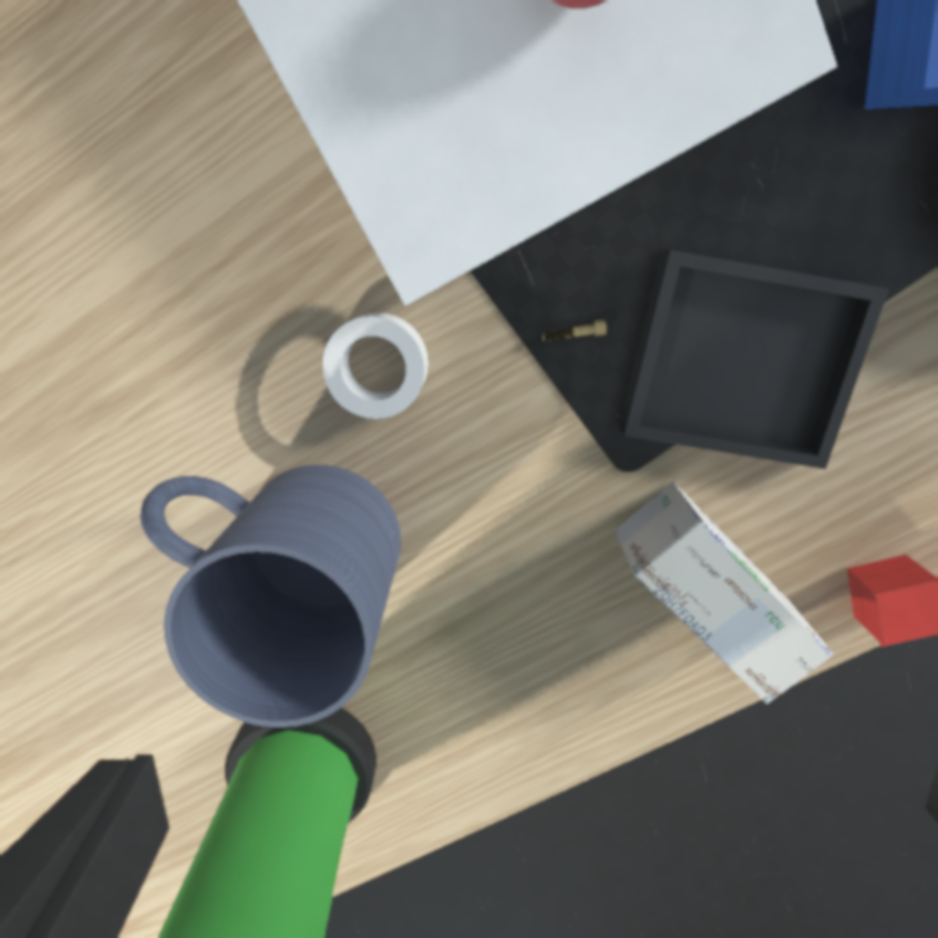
### How far forward until the jaws are level with the mug?
25.8 centimeters

### Would you say the cube at pixel <895, 598> is left or right of the gripper?
right

### How far is it, along the gripper's heading, from the fingertips to the bolt?
26.9 centimeters

